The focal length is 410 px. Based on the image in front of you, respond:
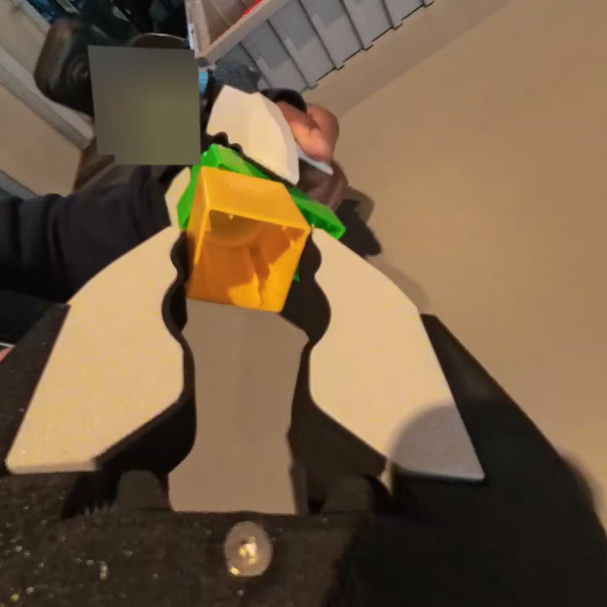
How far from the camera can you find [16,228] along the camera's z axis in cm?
37.8

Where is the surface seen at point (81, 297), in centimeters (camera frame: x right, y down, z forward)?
(-5.1, -0.1, 8.9)

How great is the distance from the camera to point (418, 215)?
0.959 feet

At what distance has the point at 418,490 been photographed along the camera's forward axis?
0.222 feet

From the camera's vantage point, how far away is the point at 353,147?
354 mm

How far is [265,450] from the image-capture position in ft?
0.882

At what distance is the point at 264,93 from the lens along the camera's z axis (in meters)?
0.220

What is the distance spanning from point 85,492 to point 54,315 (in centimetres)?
4.0

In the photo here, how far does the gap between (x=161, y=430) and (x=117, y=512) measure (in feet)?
0.052

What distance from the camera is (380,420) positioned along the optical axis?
0.248 feet

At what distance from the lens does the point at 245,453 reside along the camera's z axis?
0.898 ft

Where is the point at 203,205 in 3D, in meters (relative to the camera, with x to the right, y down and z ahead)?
(-0.030, -0.029, 0.116)

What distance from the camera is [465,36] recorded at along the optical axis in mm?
346

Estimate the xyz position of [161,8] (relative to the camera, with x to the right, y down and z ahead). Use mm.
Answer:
(-715, -1483, 1845)
